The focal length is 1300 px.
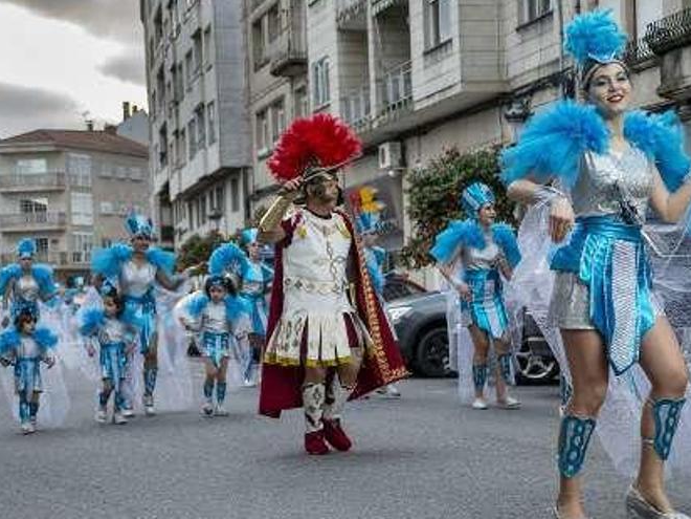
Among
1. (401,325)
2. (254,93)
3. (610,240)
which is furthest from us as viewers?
(254,93)

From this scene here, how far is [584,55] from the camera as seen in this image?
5.84 meters

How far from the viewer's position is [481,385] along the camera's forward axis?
38.5 ft

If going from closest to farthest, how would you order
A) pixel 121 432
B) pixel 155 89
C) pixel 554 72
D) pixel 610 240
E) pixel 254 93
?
pixel 610 240 → pixel 121 432 → pixel 554 72 → pixel 254 93 → pixel 155 89

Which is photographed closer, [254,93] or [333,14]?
[333,14]

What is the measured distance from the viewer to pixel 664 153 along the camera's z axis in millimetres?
5951

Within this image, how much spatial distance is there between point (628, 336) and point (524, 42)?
20024mm

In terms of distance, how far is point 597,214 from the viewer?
572 centimetres

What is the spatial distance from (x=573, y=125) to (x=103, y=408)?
755 centimetres

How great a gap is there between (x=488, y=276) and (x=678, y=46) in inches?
341

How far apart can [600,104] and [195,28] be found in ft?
157

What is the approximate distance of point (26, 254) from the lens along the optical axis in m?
14.4

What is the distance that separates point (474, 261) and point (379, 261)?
9.10 ft

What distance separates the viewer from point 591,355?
561 cm

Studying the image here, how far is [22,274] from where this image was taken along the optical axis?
1403 centimetres

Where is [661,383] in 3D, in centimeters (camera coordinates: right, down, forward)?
(135, 53, 551)

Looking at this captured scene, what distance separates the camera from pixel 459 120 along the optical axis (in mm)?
28149

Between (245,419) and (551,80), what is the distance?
13432 mm

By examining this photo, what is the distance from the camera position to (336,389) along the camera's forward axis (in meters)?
9.08

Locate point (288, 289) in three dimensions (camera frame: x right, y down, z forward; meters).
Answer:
(-0.39, 0.21, 8.96)

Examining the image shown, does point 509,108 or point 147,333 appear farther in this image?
point 509,108

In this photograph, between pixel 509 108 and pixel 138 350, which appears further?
pixel 509 108

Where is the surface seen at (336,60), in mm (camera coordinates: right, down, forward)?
(-241, -5399, 35187)
